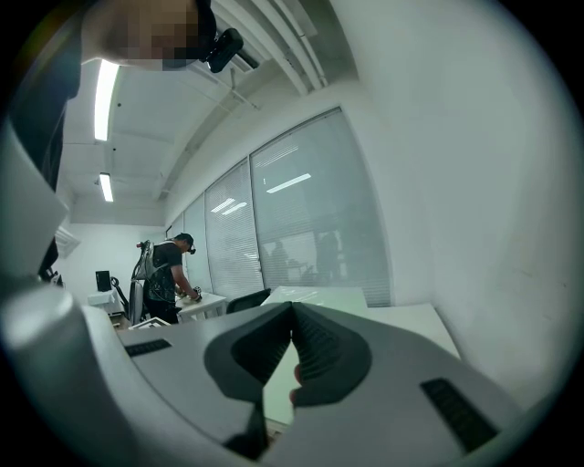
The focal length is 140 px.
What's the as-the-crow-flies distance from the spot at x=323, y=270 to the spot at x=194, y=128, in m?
2.92 m
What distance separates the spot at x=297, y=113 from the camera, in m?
1.14 m
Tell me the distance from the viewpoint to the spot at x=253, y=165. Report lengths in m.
1.41 m
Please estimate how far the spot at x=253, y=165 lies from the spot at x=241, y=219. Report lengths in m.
0.62 m
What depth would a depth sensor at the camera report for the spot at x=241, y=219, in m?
1.46 m
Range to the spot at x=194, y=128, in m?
1.72 m
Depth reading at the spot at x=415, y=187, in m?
0.67 m
